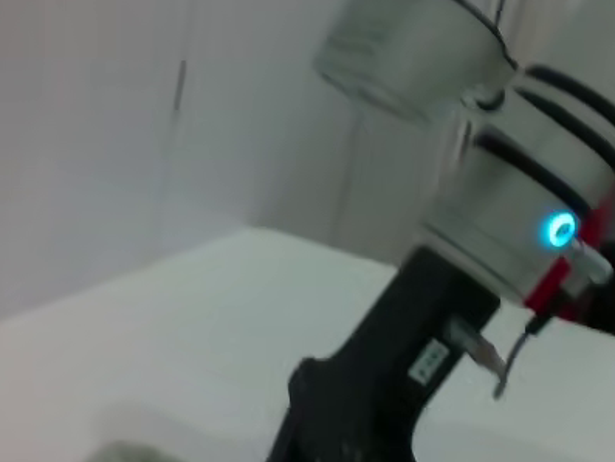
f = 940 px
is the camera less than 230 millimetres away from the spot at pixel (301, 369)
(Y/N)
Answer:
N
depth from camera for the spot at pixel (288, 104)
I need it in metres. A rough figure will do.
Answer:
About 0.83 metres from the camera.
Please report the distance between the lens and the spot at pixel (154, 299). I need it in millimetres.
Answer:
633 millimetres or so.
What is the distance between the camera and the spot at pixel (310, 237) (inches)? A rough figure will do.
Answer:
Estimated at 38 inches.
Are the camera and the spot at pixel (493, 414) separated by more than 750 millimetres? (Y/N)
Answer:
N
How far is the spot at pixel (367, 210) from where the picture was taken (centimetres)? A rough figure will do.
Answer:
Depth: 111 centimetres.
